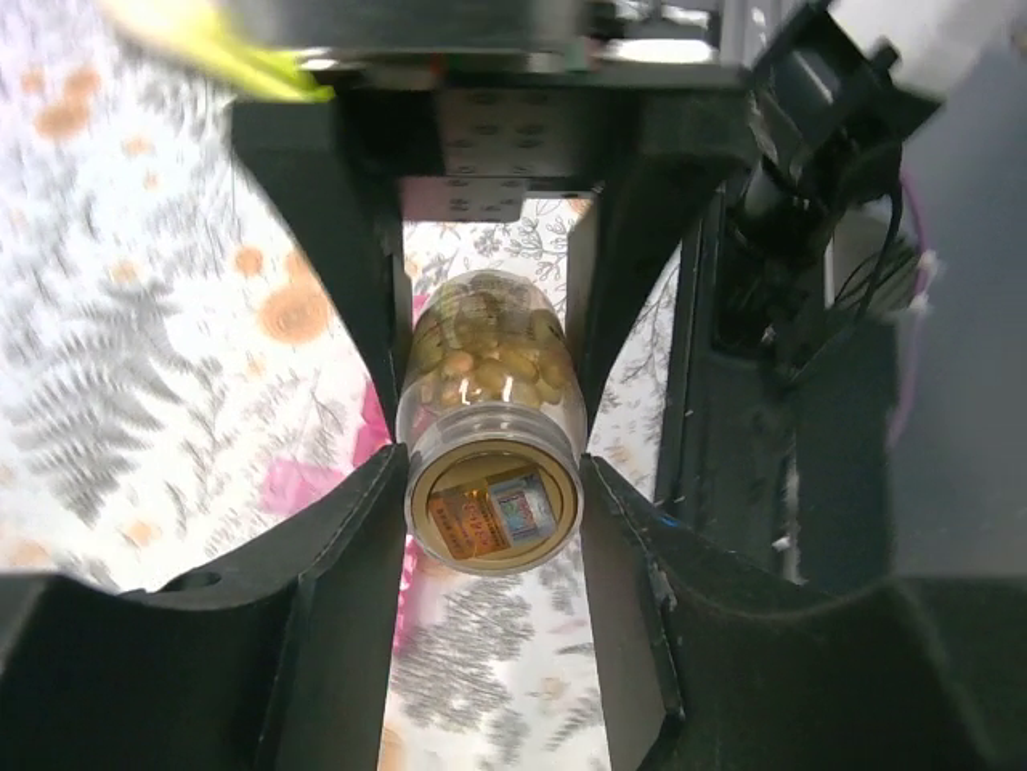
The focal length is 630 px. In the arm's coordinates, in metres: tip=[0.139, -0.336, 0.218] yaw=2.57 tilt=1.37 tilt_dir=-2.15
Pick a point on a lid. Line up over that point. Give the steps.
Lid: at (493, 509)
Spot straight below the gripper: (495, 467)
Gap right in the image ≈ 0.000 m
Gap up in the image ≈ -0.012 m
Image right, in the arm's axes = (cos(yaw), sin(yaw)) = (cos(2.57), sin(2.57)) = (-0.841, 0.541)
Image up, in the arm's axes = (-sin(yaw), cos(yaw)) = (-0.541, -0.841)
Move = gap right * image right + gap up * image up = 0.000 * (-0.841, 0.541) + (-0.012) * (-0.541, -0.841) = (0.006, 0.010) m
Target = tip + move = (0.139, -0.336) + (0.006, 0.010) = (0.145, -0.326) m
Distance to move = sqrt(0.006^2 + 0.010^2) = 0.012 m
Already lined up (within 0.02 m)? 0.012 < 0.02, so yes
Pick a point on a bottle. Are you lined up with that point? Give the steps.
Bottle: at (490, 421)
Spot straight below the gripper: (495, 467)
Gap right in the image ≈ -0.001 m
Gap up in the image ≈ 0.004 m
Image right, in the arm's axes = (cos(yaw), sin(yaw)) = (cos(2.57), sin(2.57)) = (-0.841, 0.541)
Image up, in the arm's axes = (-sin(yaw), cos(yaw)) = (-0.541, -0.841)
Move = gap right * image right + gap up * image up = -0.001 * (-0.841, 0.541) + 0.004 * (-0.541, -0.841) = (-0.001, -0.004) m
Target = tip + move = (0.139, -0.336) + (-0.001, -0.004) = (0.138, -0.340) m
Distance to move = sqrt((-0.001)^2 + (-0.004)^2) = 0.004 m
Lined up (within 0.02 m)? 0.004 < 0.02, so yes
